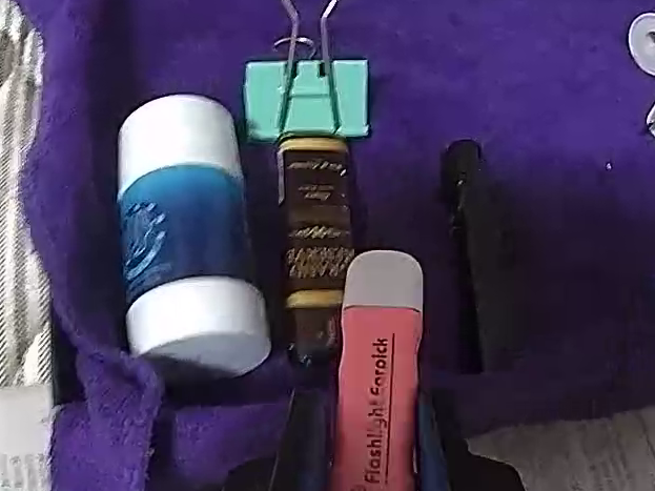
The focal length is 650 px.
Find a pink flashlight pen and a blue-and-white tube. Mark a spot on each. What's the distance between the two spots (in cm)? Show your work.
Pink flashlight pen: at (375, 461), depth ≈ 11.2 cm
Blue-and-white tube: at (186, 229), depth ≈ 15.6 cm
Difference in the image plane ≈ 6.3 cm
Depth difference = 15.6 − 11.2 = 4.4 cm
Straight-line distance = √(difference in the image plane² + depth difference²) = √(6.3² + 4.4²) = 7.7 cm
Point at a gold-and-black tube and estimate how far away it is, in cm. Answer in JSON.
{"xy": [314, 240], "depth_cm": 18.8}
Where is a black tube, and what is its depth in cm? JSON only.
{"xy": [480, 250], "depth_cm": 18.8}
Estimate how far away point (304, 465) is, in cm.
9.4
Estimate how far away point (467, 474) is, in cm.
9.2
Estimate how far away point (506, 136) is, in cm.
23.7
